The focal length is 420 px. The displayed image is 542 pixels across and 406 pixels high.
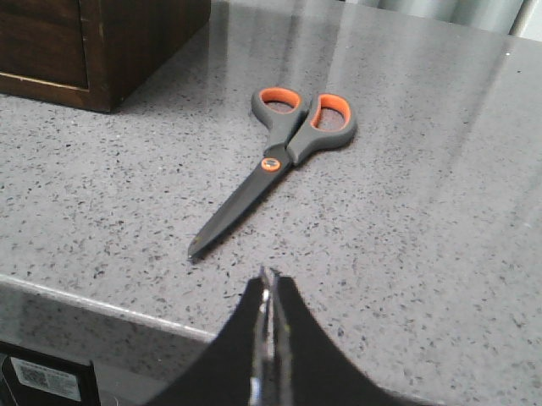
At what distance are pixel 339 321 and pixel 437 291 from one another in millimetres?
54

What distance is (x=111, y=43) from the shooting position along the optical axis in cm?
25.0

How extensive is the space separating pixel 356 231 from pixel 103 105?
0.17 metres

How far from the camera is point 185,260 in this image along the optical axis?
18.3 cm

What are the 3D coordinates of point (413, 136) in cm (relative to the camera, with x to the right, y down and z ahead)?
(10.9, -4.3, 31.5)

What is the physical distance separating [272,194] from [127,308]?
0.10 m

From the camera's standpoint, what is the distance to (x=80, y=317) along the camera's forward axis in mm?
160

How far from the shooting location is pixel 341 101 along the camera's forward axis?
0.32 m

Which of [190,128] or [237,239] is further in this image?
[190,128]

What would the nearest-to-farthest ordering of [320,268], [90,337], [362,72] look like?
[90,337] → [320,268] → [362,72]

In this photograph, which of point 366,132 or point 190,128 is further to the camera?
point 366,132

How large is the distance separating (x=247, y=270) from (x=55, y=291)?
7.6 centimetres

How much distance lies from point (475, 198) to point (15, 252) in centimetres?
24.9

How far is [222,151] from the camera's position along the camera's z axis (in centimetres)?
25.6

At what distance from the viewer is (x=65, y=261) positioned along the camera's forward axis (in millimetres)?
172

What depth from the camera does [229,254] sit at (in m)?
0.19

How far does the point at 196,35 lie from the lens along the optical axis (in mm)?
417

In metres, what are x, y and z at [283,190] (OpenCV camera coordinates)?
(0.008, -0.001, 0.234)

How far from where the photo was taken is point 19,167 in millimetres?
213

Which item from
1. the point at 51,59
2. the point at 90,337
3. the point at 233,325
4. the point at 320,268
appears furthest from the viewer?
the point at 51,59

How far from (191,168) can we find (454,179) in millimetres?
169

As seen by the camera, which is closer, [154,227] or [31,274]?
[31,274]

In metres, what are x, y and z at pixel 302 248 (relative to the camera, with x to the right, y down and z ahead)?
(0.017, 0.027, 0.200)
